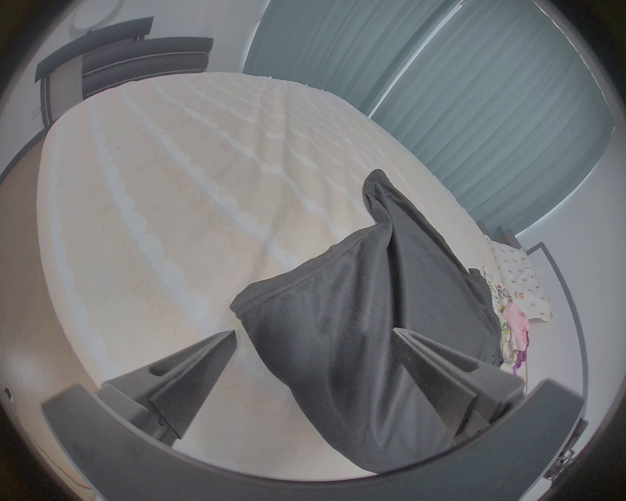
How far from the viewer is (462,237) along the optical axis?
0.51 m

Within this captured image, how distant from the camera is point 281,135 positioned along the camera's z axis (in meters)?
0.25

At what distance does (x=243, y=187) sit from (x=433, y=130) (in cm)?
160.7

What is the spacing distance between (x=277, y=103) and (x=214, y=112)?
193mm

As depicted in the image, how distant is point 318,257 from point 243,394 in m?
0.12

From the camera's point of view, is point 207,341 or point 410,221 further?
point 410,221

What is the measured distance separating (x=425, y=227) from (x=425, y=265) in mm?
107

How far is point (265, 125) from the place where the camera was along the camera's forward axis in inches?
9.86

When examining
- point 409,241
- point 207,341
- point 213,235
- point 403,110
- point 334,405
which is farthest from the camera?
point 403,110

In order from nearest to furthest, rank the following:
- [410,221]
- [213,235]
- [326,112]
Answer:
[213,235] → [410,221] → [326,112]

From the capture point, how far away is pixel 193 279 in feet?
0.34

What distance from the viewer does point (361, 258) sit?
0.18 metres

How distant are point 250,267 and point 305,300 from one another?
4.9cm

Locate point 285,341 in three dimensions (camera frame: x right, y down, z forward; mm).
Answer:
(-18, 62, 105)

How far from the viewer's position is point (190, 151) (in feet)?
0.51

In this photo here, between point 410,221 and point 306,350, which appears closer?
point 306,350

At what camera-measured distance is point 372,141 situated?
52.0cm

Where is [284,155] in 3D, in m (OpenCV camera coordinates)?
(-0.041, -0.137, 0.222)

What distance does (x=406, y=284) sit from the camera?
19.3cm

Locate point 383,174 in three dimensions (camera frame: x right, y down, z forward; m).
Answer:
(0.153, -0.163, 0.330)

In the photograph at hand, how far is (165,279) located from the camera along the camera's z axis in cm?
9.4

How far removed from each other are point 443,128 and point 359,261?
1.59 metres

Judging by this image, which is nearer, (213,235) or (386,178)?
(213,235)
